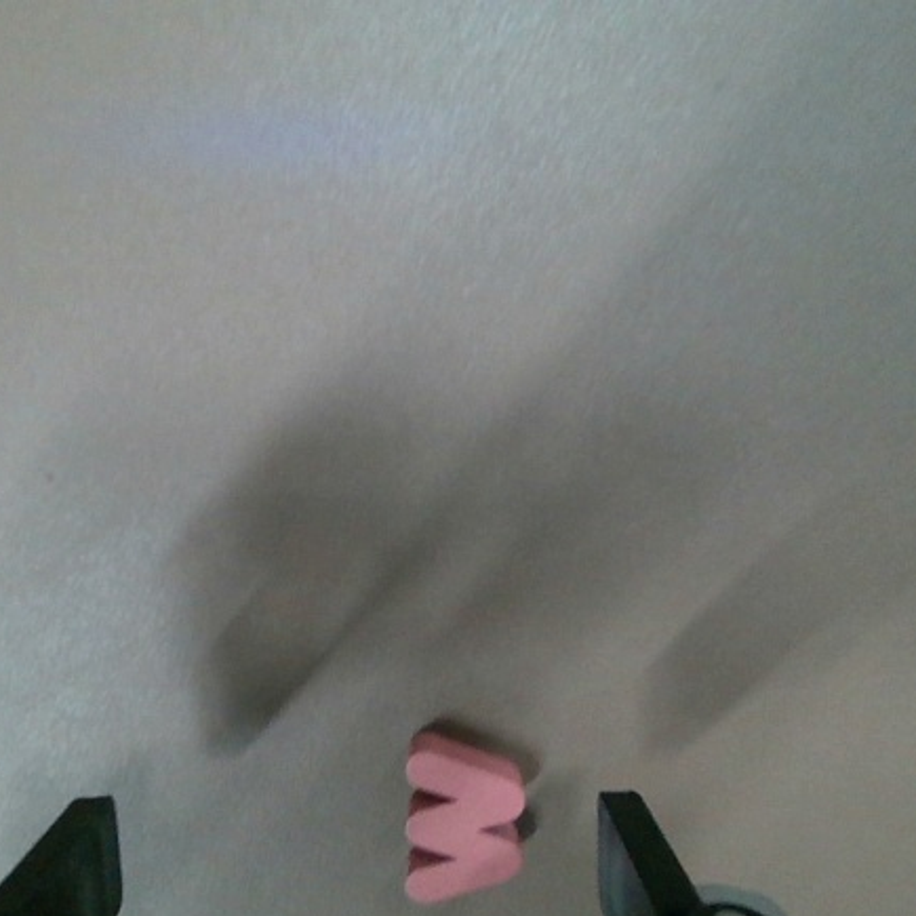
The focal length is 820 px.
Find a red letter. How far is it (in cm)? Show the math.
Pixel: (464, 813)
Edges: (409, 815), (521, 815)
Span in pixels = 521 - 409 = 112 px
True span ≈ 2.3 cm
Distance = focal length * true span / span in pixels = 820 * 2.3 / 112 = 16.8 cm
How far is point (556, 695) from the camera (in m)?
0.17
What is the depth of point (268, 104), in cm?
14.1
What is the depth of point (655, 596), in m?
0.16
